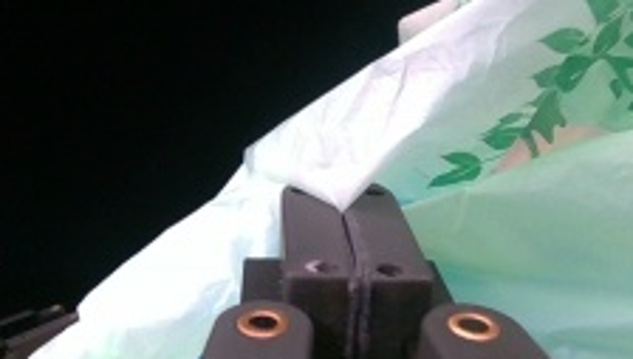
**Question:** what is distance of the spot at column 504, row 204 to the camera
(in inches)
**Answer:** 5.5

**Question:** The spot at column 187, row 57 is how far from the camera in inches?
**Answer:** 47.1

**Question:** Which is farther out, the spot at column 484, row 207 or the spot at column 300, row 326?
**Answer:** spot at column 484, row 207

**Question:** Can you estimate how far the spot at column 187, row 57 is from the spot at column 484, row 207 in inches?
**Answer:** 44.3

